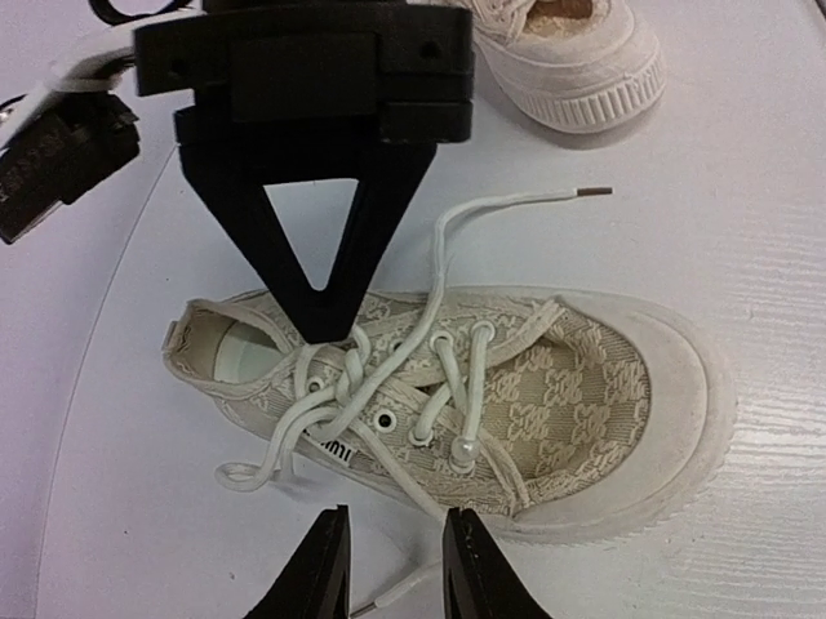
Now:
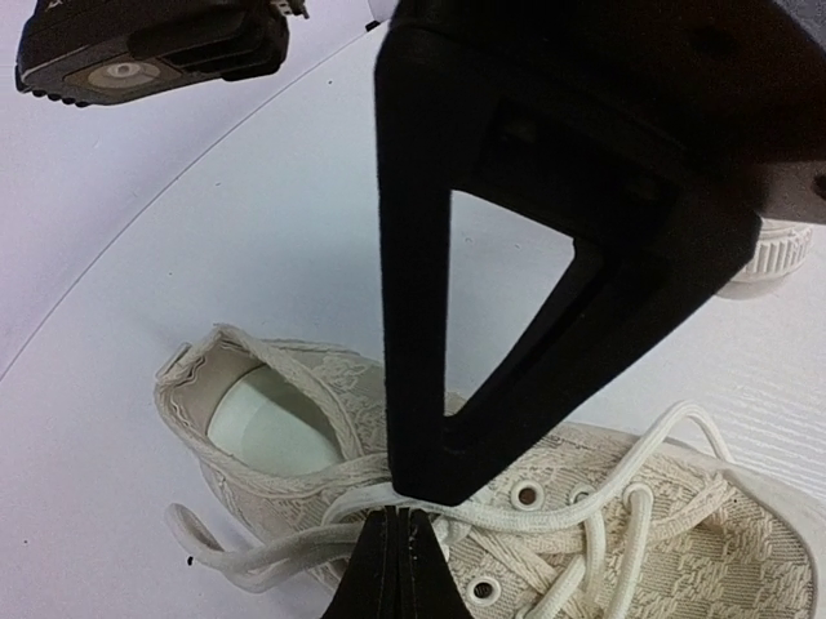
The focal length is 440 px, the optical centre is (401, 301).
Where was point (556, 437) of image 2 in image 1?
[415, 302]
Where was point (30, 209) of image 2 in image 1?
[37, 276]
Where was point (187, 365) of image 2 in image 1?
[179, 335]
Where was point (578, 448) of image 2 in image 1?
[432, 306]
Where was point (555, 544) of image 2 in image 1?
[426, 378]
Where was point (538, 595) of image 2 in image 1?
[419, 414]
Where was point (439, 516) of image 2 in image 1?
[341, 376]
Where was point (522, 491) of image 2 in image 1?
[395, 347]
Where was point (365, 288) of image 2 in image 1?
[308, 236]
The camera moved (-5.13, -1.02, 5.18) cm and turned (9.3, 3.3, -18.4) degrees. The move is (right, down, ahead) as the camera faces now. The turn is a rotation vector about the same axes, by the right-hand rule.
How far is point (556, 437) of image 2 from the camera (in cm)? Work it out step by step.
Match in image 1: (415, 302)
Lens distortion: too large to triangulate
Estimated depth ≈ 11.3 cm
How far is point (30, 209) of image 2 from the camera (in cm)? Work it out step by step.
Match in image 1: (37, 276)
Lens distortion: too large to triangulate
Estimated depth ≈ 35.3 cm
